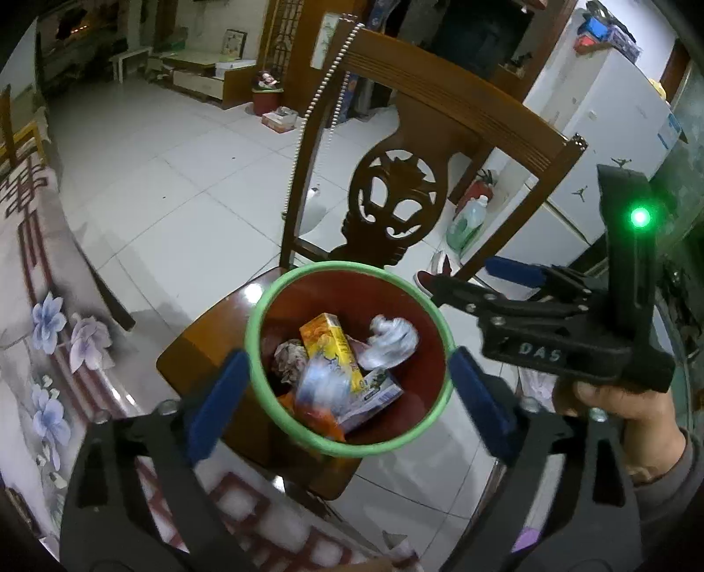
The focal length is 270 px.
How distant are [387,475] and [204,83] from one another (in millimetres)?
2987

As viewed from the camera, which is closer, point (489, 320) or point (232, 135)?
point (489, 320)

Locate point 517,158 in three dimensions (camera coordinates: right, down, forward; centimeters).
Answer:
(24.0, -16.9, 30.8)

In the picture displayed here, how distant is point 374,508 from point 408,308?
31.37 inches

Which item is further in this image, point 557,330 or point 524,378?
point 524,378

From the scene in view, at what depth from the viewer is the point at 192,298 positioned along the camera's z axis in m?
0.924

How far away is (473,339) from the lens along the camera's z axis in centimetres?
118.0

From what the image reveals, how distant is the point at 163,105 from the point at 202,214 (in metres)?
1.751

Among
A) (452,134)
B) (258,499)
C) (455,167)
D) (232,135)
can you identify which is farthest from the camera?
(455,167)

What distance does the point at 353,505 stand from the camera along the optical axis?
0.657 m

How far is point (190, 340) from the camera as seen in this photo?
459 millimetres

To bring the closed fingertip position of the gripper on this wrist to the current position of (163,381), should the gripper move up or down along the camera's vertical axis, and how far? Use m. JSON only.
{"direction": "down", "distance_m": 0.053}

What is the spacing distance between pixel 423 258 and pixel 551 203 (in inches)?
28.69

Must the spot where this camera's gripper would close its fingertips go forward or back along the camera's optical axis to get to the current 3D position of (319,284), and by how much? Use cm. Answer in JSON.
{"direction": "forward", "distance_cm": 24.0}

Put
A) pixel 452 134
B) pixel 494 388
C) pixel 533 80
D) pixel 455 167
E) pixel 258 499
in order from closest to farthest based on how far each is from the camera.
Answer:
pixel 494 388 < pixel 258 499 < pixel 452 134 < pixel 533 80 < pixel 455 167

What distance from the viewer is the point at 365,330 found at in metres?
0.446

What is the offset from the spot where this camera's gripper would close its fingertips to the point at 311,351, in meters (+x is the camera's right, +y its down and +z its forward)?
(-0.060, 0.083, 0.279)

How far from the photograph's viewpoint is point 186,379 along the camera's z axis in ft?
1.350

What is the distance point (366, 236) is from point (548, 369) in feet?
1.394

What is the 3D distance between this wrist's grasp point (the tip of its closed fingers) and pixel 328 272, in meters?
0.232

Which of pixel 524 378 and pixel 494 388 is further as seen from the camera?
pixel 524 378

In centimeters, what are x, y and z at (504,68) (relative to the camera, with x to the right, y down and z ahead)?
(143.0, -192.4, 163.6)

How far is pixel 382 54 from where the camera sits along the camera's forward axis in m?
0.301

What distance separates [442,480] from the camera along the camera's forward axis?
0.769 metres

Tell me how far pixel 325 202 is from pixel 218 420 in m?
1.432

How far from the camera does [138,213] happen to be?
3.426 ft

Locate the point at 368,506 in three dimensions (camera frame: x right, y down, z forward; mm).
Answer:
(61, 776, 664)
